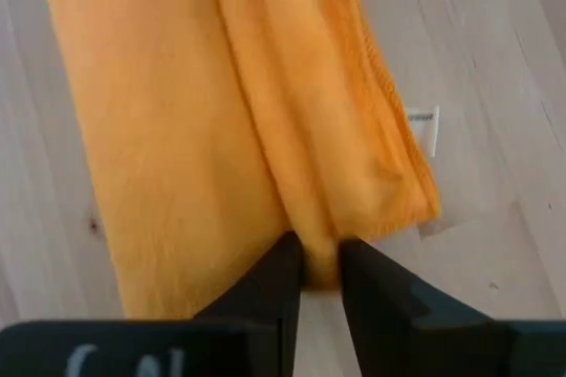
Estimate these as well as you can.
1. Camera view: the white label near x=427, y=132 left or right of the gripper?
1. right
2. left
1
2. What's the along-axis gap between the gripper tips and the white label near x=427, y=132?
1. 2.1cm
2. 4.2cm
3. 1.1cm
2
